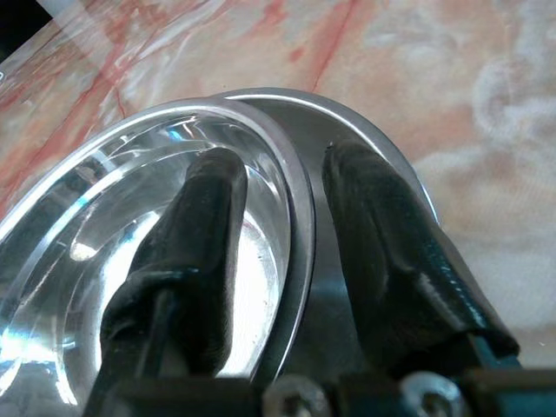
Prompt: Need depth of the surface at column 494, row 220 from the camera. Use millimeters. Just the number.
Response: 112

Prompt: Tell me how far into the scene the surface at column 264, row 358 sits, measured from the camera. Use millimeters. Just the number.
Response: 76

Prompt: How far is the surface at column 486, row 207 from where the picture was taken? Use millimeters. Just the number.
Response: 116

Prompt: How far into the scene is the surface at column 142, row 76, counting from the camera? Use millimeters. Just the number.
Response: 319

Prompt: i need the depth for the surface at column 544, row 287
Use millimeters. Just the number.
Response: 95

Prompt: At what distance from the camera does the surface at column 87, row 322 appear? Use millimeters. Just the number.
Response: 155

Prompt: What's the z-distance of the surface at column 388, row 157 from the camera? Use millimeters. Just the number.
Response: 122

